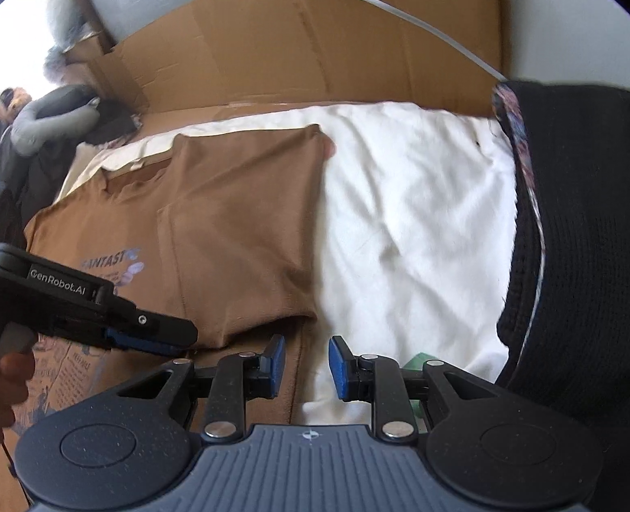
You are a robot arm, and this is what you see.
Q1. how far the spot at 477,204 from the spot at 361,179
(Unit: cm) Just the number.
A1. 10.1

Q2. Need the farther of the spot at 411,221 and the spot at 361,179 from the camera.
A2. spot at 361,179

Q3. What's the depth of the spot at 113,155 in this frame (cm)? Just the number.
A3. 47.5

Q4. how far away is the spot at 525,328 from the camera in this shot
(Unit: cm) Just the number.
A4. 9.0

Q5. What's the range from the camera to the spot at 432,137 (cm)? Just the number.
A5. 25.4

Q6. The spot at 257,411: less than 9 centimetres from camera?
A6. no

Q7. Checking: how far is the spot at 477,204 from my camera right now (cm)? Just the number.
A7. 21.1

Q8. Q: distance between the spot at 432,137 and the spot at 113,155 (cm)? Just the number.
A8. 55.3

